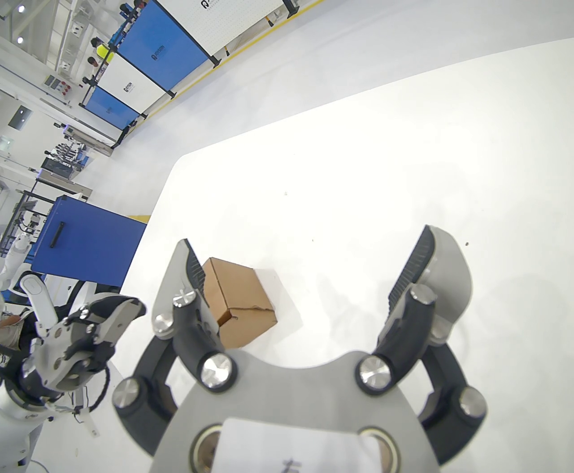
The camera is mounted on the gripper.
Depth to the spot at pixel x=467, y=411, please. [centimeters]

5.8

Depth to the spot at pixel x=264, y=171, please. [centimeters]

42.5

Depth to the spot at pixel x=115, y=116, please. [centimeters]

440.9

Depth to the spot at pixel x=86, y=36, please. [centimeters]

335.7

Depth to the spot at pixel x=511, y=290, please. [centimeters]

17.4

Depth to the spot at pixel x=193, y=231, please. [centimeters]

48.8

